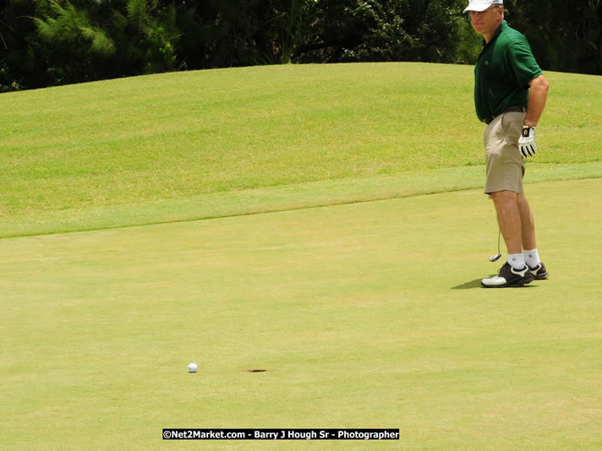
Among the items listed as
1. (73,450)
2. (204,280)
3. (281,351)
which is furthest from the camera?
(204,280)

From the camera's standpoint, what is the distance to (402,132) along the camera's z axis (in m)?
42.6

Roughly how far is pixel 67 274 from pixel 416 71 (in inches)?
1524

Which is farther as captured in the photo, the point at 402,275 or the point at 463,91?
the point at 463,91

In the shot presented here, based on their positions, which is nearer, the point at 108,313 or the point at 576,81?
the point at 108,313

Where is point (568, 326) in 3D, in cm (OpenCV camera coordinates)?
(145, 55, 1075)

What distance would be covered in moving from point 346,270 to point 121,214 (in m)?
14.6

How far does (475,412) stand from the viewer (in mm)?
7695

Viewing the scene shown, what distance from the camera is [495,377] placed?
8.74m

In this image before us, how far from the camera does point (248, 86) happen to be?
5200cm

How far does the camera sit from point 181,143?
139ft

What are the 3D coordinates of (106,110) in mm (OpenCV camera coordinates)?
(-4804, -2845, 49004)

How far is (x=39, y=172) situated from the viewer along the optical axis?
3872cm

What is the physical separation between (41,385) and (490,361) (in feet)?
6.88

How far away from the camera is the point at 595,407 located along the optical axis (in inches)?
301

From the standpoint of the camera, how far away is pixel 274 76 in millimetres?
54969

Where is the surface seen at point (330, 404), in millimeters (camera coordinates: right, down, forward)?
(119, 727, 8078)

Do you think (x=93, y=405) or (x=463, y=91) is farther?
(x=463, y=91)

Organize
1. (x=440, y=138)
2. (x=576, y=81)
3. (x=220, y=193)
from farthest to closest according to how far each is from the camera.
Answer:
(x=576, y=81) > (x=440, y=138) > (x=220, y=193)

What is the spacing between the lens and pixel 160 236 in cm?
2228

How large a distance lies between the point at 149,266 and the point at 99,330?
223 inches

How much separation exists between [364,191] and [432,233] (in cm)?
1163

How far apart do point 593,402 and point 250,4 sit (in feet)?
230
